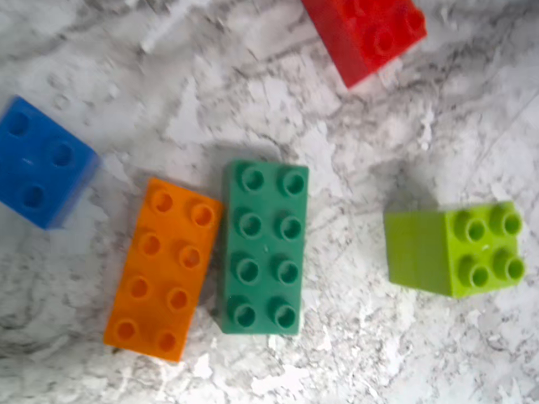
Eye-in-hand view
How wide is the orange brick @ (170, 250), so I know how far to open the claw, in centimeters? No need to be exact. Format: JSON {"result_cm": 3}
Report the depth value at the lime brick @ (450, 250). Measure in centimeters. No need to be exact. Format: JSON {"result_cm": 14}
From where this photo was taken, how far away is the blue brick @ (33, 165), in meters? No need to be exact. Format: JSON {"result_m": 0.12}
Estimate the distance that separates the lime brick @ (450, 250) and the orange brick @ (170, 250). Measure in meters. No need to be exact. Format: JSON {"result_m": 0.10}
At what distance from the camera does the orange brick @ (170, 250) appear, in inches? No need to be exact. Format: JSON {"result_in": 6}
